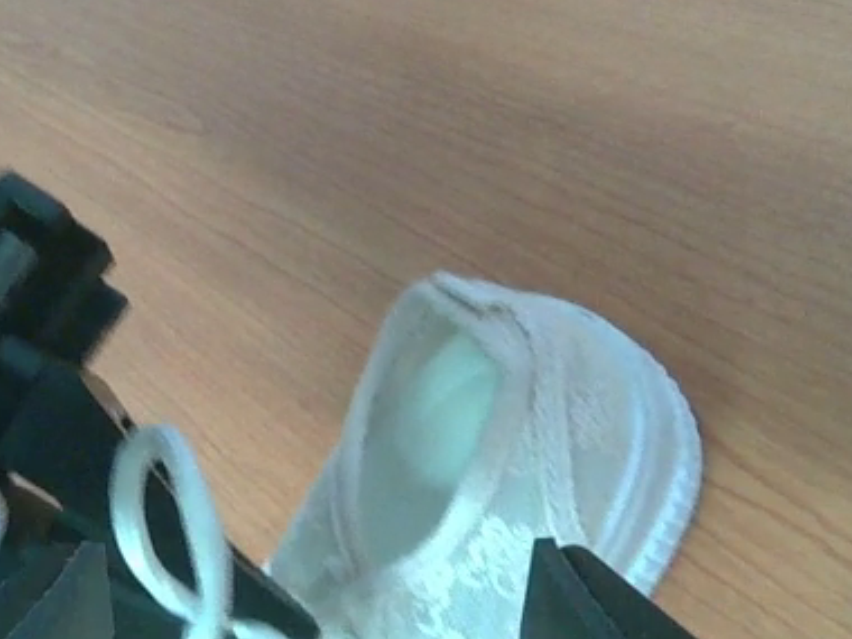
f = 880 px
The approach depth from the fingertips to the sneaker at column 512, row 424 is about 8.3 centimetres.
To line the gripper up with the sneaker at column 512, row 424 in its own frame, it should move 4.1 centimetres right and 3.6 centimetres down.
